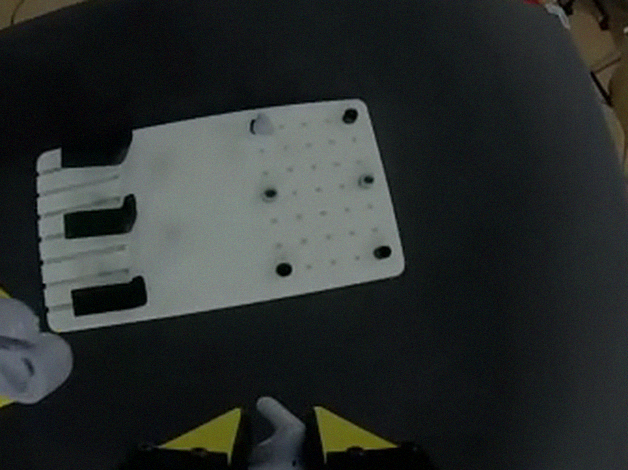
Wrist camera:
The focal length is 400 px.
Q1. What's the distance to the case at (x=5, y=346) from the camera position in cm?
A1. 10.3 cm.

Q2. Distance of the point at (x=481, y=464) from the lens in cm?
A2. 30.7 cm.

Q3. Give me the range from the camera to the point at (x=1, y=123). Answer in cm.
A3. 28.9 cm.

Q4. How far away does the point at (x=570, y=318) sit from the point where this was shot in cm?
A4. 35.0 cm.

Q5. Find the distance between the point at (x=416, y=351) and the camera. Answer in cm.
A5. 31.5 cm.

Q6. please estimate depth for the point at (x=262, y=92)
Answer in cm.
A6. 33.4 cm.

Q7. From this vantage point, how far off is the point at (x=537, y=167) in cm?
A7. 37.4 cm.

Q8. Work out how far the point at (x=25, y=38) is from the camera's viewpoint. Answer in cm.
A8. 30.9 cm.

